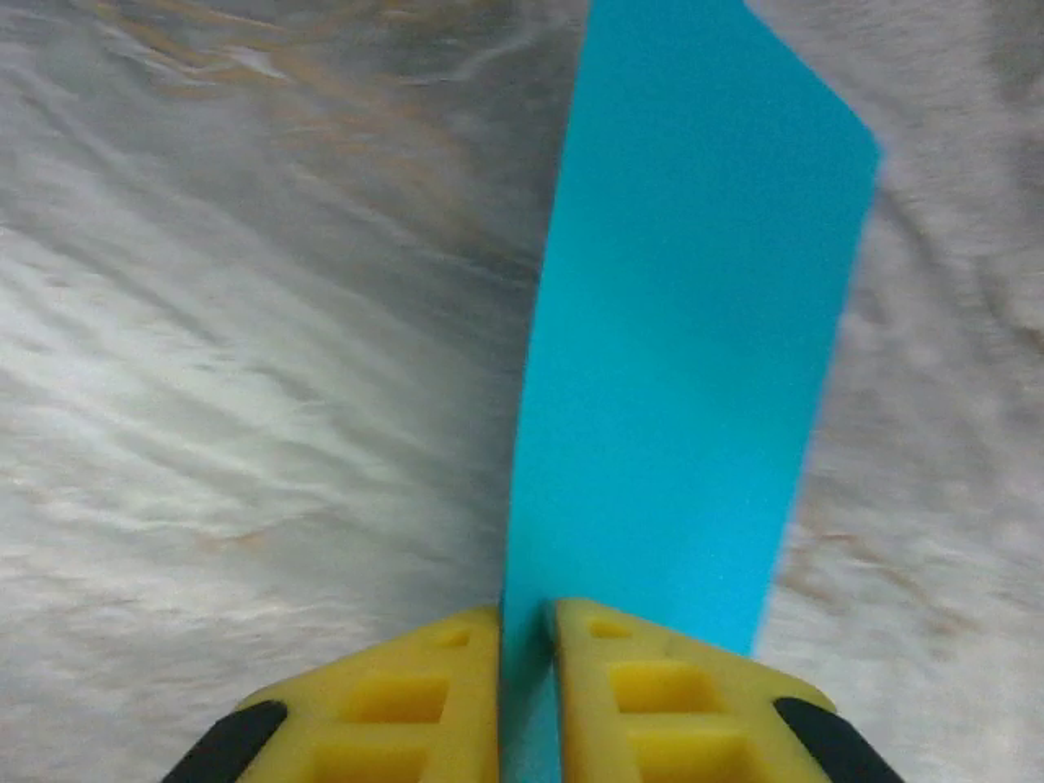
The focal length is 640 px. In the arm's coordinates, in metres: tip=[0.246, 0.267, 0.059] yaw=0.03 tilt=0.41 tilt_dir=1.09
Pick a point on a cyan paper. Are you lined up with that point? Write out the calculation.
Cyan paper: pixel (685, 327)
Going straight down, the gripper lands at: (529, 629)
Gap right in the image ≈ 0.039 m
Gap up in the image ≈ 0.044 m
Image right, in the arm's axes = (cos(yaw), sin(yaw)) = (cos(0.03), sin(0.03)) = (1.000, 0.030)
Image up, in the arm's axes = (-sin(yaw), cos(yaw)) = (-0.030, 1.000)
Move = gap right × image right + gap up × image up = 0.039 × (1.000, 0.030) + 0.044 × (-0.030, 1.000) = (0.038, 0.045) m
New position = tip + move = (0.246, 0.267) + (0.038, 0.045) = (0.284, 0.312) m
Distance to move = √(0.038² + 0.045²) = 0.059 m
Lined up (within 0.02 m)? 0.059 ≥ 0.02, so no
